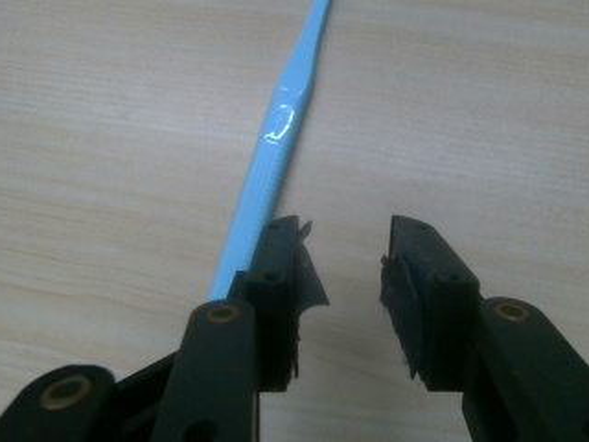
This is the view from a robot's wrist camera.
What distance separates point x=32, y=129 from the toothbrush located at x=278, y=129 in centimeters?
10.1
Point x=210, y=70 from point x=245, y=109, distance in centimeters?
2.1
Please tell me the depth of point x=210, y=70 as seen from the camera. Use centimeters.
15.5
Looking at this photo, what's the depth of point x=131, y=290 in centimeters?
14.9
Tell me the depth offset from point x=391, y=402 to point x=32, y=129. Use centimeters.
3.0
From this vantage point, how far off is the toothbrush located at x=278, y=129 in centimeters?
14.5
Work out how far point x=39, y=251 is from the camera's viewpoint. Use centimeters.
15.6
